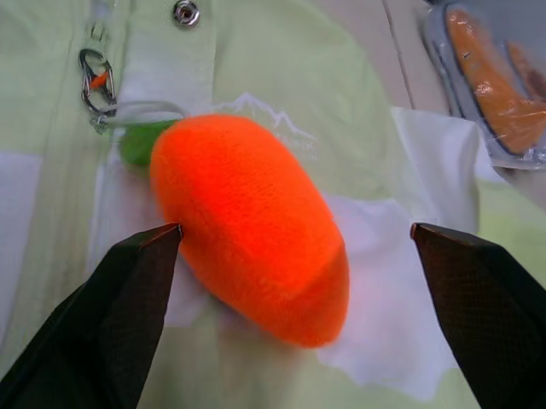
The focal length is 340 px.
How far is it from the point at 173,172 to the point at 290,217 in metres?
0.039

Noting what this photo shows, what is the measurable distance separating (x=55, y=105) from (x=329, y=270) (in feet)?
0.414

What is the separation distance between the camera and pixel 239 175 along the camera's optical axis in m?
0.106

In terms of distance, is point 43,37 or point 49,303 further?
point 43,37

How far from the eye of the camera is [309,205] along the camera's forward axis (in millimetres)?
114

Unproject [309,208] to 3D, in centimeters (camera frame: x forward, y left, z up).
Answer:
(11.3, -1.4, -0.1)

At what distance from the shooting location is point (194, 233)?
4.20 inches

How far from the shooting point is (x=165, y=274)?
0.089 m

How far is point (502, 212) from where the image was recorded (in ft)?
0.911

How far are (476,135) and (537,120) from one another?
11.5cm

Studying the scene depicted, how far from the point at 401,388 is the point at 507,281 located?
0.119 meters

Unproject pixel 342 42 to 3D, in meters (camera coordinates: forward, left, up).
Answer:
(0.287, -0.063, 0.139)

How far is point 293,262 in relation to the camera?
0.103 metres

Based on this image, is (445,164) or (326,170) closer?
(326,170)

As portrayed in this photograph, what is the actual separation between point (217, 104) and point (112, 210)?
84mm

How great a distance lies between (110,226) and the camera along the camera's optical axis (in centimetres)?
12.5

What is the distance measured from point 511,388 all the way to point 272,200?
7.2 centimetres

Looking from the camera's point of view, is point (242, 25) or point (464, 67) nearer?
point (242, 25)

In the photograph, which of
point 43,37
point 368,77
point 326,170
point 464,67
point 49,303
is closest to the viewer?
point 49,303

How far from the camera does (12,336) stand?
0.102 metres

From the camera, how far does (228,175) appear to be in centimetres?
10.5

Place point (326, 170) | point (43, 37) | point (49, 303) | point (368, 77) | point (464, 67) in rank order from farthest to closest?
point (464, 67), point (368, 77), point (326, 170), point (43, 37), point (49, 303)

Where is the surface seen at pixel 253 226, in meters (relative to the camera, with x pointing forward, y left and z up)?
(0.102, 0.004, -0.007)
